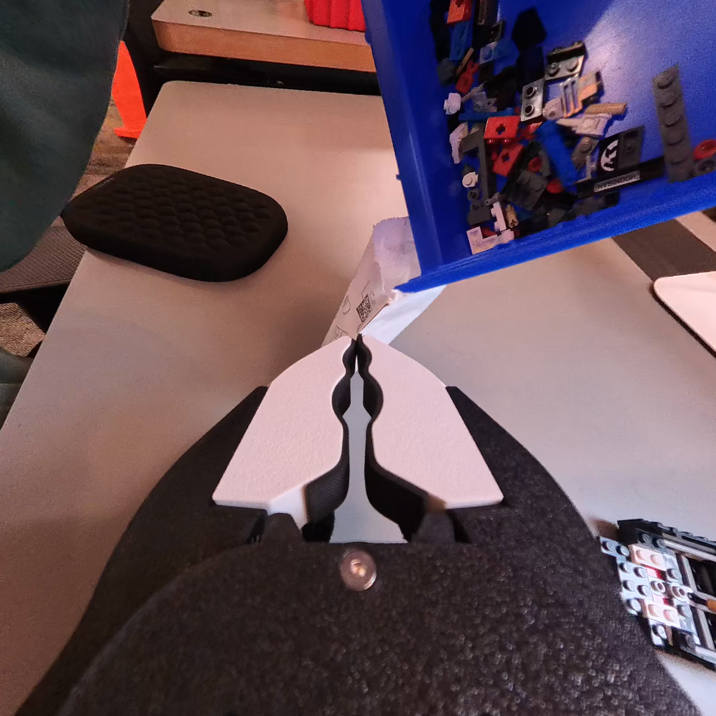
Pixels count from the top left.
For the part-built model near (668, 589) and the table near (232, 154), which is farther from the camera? the table
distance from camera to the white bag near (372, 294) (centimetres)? 14.4 cm
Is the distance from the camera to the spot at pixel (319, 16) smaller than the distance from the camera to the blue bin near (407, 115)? no
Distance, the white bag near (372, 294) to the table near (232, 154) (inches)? 14.4 in
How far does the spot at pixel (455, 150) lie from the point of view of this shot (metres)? 0.143 m
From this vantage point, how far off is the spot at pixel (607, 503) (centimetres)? 19.1 cm
